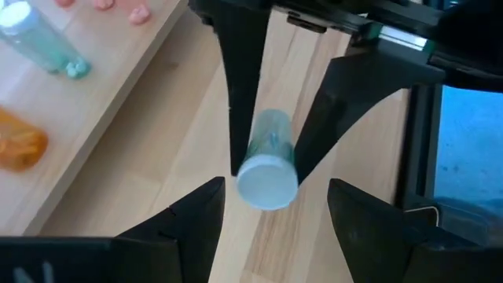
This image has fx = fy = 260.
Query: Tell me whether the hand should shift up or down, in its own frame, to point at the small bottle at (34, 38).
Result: up
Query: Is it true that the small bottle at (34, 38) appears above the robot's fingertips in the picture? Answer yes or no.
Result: Yes.
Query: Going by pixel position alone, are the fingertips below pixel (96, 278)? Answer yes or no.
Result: No.
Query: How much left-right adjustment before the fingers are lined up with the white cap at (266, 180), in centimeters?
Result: left by 0.5
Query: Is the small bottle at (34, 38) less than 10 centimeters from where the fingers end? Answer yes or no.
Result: No.
